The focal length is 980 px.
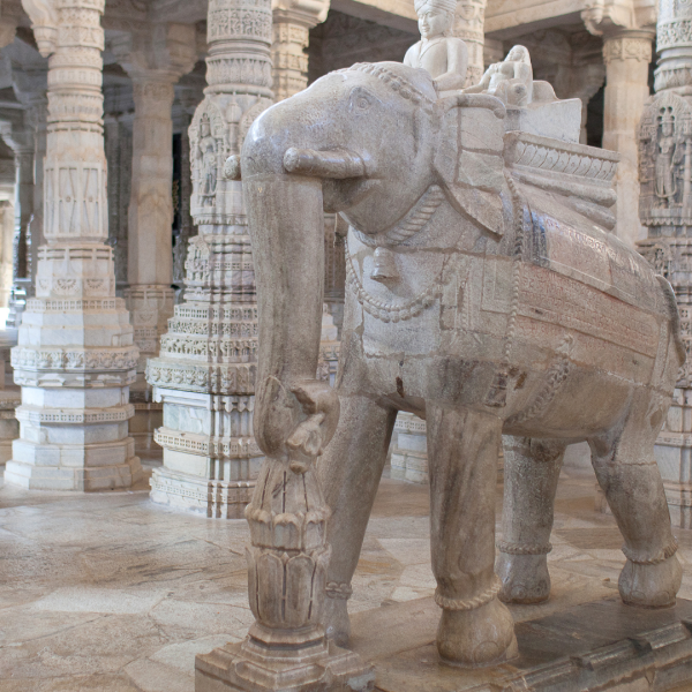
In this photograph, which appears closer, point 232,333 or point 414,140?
point 414,140

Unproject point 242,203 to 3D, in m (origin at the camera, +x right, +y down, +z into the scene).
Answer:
(-0.65, -0.90, 6.21)

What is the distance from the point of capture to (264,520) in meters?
2.37

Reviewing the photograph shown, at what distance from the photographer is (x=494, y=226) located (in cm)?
257

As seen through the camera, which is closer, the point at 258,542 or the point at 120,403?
the point at 258,542

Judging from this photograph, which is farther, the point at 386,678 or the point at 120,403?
the point at 120,403

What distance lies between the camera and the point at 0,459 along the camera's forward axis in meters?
8.09

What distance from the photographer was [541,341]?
2676 millimetres

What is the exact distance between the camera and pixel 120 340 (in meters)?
7.14

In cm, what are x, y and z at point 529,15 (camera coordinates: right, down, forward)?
(203, -364, 1079)

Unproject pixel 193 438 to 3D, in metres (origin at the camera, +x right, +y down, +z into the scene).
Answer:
(-0.98, 0.59, 6.26)

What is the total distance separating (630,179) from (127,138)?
26.3 feet

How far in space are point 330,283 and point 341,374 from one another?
26.5ft

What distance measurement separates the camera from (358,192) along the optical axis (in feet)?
8.09

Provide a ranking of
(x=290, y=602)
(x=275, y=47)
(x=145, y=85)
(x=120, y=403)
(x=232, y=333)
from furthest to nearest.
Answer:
1. (x=145, y=85)
2. (x=275, y=47)
3. (x=120, y=403)
4. (x=232, y=333)
5. (x=290, y=602)

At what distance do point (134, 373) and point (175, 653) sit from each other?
3.98 m

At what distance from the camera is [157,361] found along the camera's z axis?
6.48 m

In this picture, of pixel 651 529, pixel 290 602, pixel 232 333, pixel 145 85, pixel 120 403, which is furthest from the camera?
pixel 145 85

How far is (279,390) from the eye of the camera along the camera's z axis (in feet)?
7.75

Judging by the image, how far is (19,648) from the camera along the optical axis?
3.79 m

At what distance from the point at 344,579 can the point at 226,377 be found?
10.9 feet

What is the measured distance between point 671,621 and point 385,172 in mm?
1745

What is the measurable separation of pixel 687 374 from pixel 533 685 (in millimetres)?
3794
